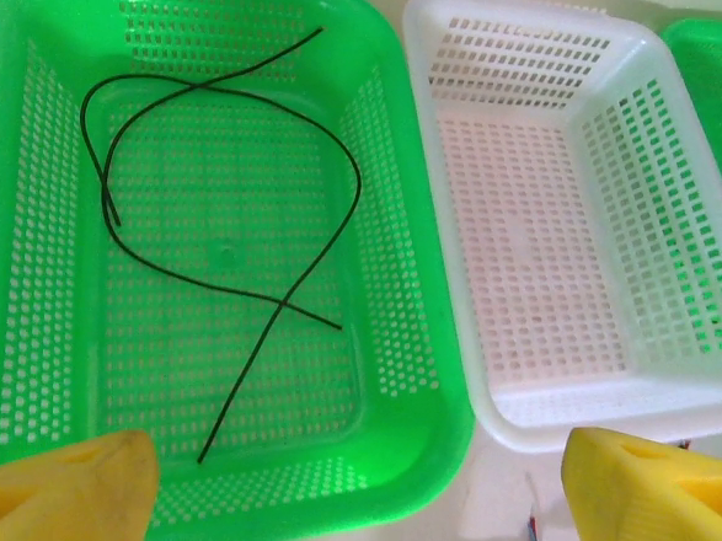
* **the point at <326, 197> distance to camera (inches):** 16.1
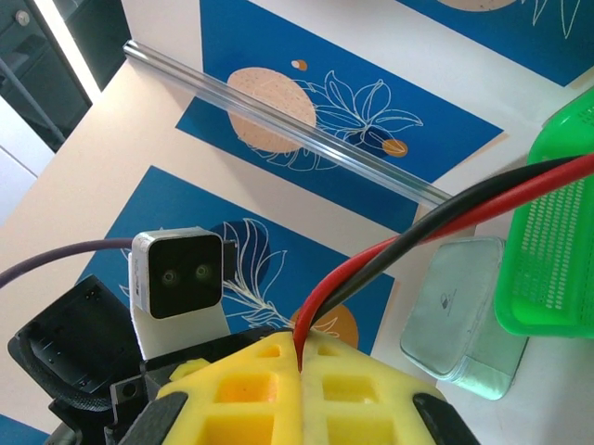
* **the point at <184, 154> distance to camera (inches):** 32.9
